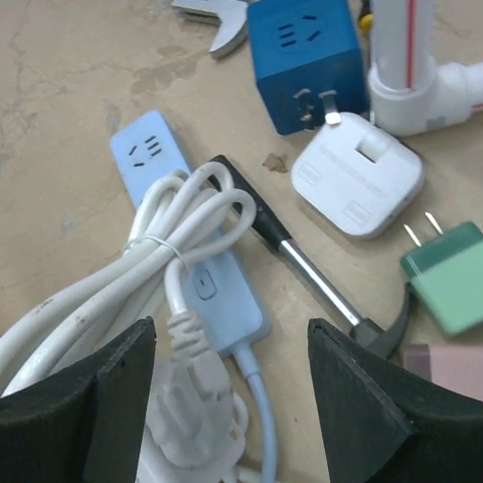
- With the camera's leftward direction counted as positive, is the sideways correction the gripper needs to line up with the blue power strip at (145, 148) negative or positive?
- Positive.
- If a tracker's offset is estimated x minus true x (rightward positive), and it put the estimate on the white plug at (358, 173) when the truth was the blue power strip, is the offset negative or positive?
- Positive.
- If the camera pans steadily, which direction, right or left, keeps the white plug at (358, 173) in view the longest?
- Right.
